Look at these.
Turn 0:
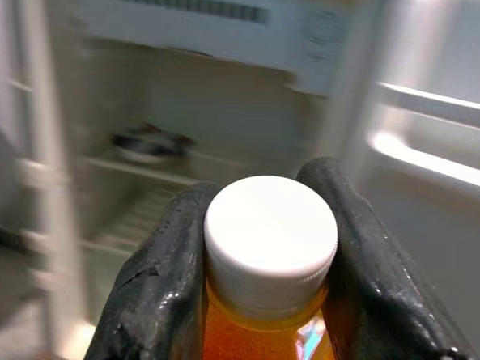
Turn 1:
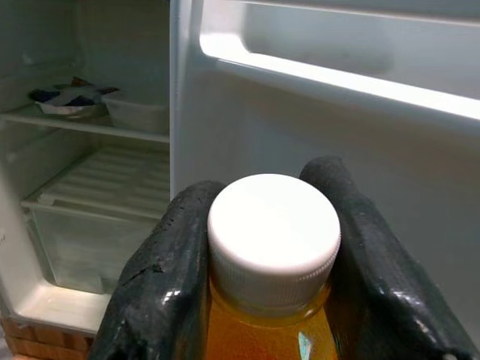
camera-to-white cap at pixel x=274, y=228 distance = 6.8 cm
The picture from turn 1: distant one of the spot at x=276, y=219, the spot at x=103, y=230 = the spot at x=103, y=230
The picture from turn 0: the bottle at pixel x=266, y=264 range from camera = 6.2 cm
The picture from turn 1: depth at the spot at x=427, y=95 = 15.8 cm
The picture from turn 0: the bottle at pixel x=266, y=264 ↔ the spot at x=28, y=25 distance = 49.4 cm
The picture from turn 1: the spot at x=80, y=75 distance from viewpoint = 72.0 cm
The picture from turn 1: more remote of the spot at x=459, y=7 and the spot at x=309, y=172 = the spot at x=459, y=7
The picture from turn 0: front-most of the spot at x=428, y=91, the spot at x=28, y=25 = the spot at x=428, y=91
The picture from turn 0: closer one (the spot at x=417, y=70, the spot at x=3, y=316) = the spot at x=417, y=70
